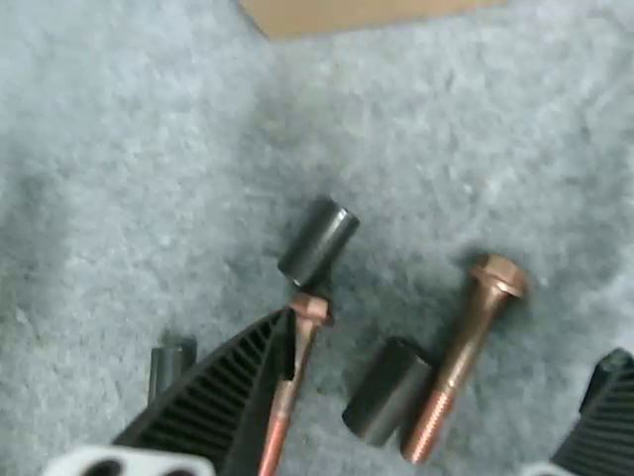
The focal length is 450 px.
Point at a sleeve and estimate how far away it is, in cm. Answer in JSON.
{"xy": [386, 403], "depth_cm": 14.4}
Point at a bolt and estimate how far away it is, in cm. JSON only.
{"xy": [465, 349], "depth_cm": 14.5}
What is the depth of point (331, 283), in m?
0.175
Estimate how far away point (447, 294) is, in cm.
15.8
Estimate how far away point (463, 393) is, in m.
0.148
